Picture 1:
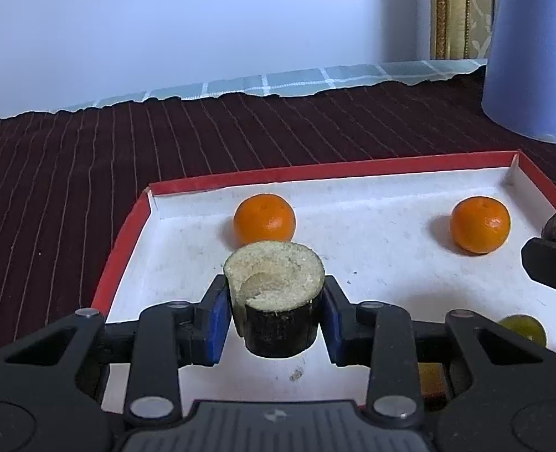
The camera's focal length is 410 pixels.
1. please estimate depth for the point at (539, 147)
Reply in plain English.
The range from the camera to the point at (539, 147) is 38.5 cm.
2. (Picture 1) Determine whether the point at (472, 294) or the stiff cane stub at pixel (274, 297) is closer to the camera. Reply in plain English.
Between the stiff cane stub at pixel (274, 297) and the point at (472, 294), the nearer to the camera turns out to be the stiff cane stub at pixel (274, 297).
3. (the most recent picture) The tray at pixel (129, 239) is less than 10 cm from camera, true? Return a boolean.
false
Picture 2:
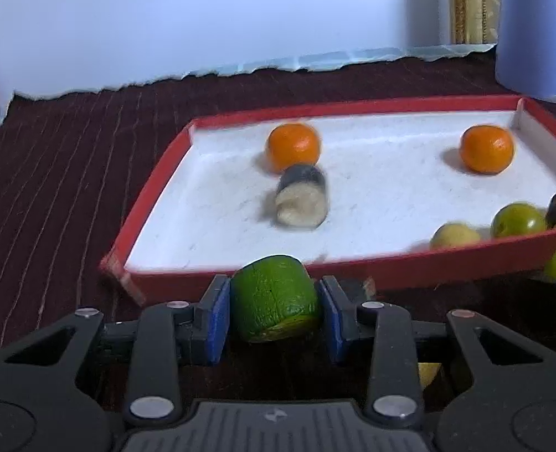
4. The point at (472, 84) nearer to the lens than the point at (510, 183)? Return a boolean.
false
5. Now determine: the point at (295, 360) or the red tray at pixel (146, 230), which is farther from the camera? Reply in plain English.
Of the point at (295, 360) and the red tray at pixel (146, 230), the more distant from the viewpoint is the red tray at pixel (146, 230).
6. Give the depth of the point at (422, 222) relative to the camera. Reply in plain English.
The distance from the camera to the point at (422, 222) comes out to 25.9 cm.
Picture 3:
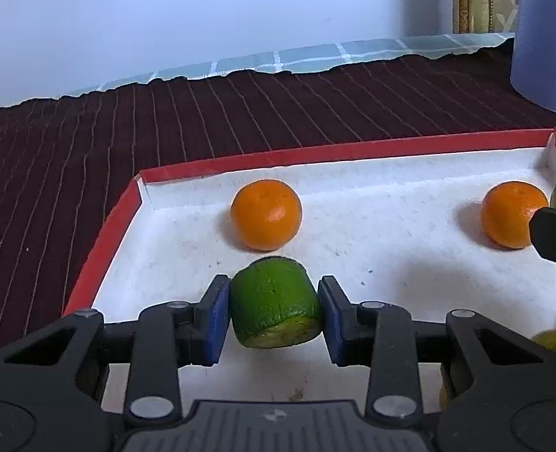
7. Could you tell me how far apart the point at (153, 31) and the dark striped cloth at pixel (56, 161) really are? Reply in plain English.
A string stretched from the point at (153, 31) to the dark striped cloth at pixel (56, 161) would measure 50.9 cm.
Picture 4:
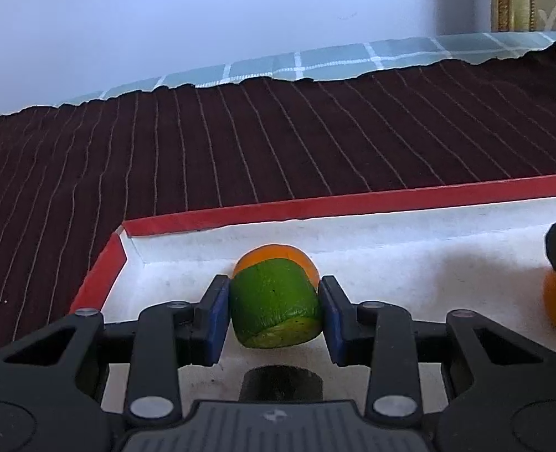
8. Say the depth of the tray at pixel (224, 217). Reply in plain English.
The z-distance from the camera to the tray at pixel (224, 217) is 22.5 cm.
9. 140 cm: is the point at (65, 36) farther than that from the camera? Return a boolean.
false
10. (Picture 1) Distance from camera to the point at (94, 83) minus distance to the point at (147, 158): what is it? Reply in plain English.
Taking the point at (147, 158) as the reference, the point at (94, 83) is farther away by 42.7 cm.
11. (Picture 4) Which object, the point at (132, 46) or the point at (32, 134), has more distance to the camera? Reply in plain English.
Between the point at (132, 46) and the point at (32, 134), the one lying at greater depth is the point at (132, 46).
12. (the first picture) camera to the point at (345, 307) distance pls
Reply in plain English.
The depth at the point at (345, 307) is 11.6 cm.
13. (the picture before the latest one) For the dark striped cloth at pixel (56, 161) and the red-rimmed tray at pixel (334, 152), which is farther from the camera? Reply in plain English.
Between the dark striped cloth at pixel (56, 161) and the red-rimmed tray at pixel (334, 152), the greater distance from the camera belongs to the dark striped cloth.
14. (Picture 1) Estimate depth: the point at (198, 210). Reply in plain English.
By my estimate, the point at (198, 210) is 32.7 cm from the camera.
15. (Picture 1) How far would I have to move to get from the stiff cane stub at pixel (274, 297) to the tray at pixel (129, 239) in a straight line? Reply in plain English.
Taking depth into account, the stiff cane stub at pixel (274, 297) and the tray at pixel (129, 239) are 18.1 cm apart.
